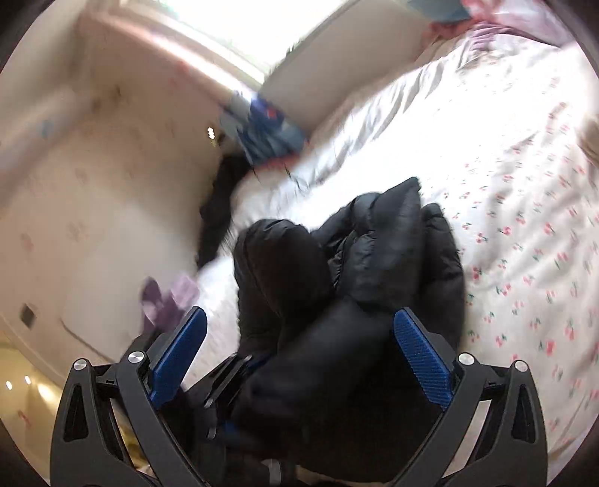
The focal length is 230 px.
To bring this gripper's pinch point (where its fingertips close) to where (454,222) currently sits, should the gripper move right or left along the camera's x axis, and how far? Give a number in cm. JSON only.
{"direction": "right", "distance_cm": 21.3}

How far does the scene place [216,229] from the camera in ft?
3.548

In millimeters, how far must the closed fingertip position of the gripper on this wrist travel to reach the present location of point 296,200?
724

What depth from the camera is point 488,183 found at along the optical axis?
0.760ft

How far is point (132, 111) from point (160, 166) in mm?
684

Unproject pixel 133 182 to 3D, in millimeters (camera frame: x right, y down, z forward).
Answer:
(-1019, -379, 1100)

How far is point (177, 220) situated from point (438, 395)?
134.4 cm

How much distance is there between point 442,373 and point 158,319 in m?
0.834

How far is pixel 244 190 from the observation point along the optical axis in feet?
3.497

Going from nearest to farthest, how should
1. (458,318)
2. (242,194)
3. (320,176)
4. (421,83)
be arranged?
(458,318) < (421,83) < (320,176) < (242,194)

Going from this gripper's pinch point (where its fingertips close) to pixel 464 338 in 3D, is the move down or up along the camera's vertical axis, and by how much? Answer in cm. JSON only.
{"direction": "down", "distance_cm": 5.6}

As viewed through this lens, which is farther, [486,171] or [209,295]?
[209,295]

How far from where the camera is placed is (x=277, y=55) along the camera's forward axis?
36.93 inches

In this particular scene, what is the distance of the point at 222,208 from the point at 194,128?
2.141ft

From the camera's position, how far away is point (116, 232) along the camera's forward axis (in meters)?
0.935

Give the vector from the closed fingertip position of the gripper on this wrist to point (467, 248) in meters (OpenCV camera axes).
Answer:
(0.201, -0.032, 0.096)

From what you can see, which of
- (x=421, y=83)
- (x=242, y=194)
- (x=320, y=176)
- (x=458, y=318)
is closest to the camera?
(x=458, y=318)

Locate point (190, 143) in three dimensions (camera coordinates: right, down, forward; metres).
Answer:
(-0.745, -0.686, 1.333)

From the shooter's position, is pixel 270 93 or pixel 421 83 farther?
pixel 270 93

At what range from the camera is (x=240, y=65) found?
97.2 centimetres

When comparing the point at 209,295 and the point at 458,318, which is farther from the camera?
the point at 209,295

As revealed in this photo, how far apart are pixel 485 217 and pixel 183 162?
5.375 ft

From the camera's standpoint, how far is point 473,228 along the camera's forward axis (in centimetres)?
22.8

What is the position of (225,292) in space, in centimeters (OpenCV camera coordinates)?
(-27.6, 17.9, 80.7)

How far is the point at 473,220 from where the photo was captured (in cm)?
23.4

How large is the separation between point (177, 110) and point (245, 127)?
637 mm

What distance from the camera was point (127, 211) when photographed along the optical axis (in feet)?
3.334
